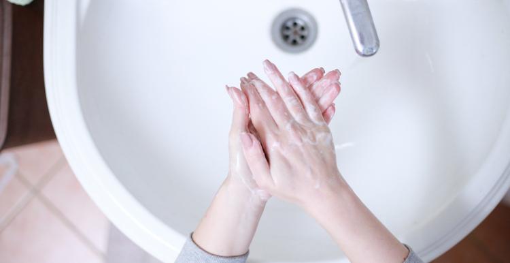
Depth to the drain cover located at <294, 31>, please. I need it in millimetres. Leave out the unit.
952
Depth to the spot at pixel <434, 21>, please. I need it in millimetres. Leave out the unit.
871
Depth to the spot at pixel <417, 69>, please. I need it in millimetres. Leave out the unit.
886
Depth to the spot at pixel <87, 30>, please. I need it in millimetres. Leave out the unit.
837
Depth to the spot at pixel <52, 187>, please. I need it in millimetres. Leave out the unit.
1412
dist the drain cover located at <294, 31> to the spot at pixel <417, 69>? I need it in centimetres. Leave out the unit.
18.3
